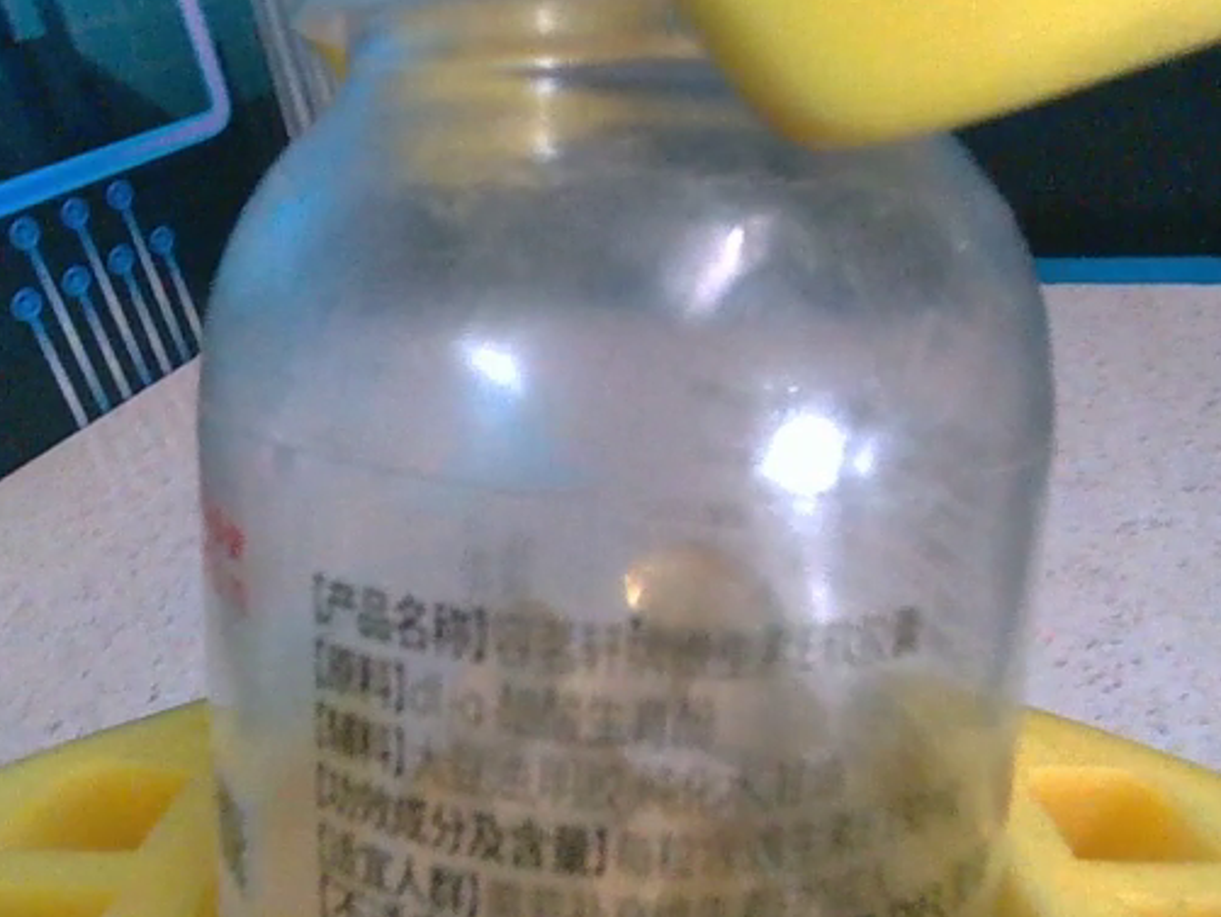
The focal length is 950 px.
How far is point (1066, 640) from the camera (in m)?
0.310
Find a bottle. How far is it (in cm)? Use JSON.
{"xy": [628, 414], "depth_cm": 4.4}
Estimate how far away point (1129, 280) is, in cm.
56.1
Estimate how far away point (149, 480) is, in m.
0.525
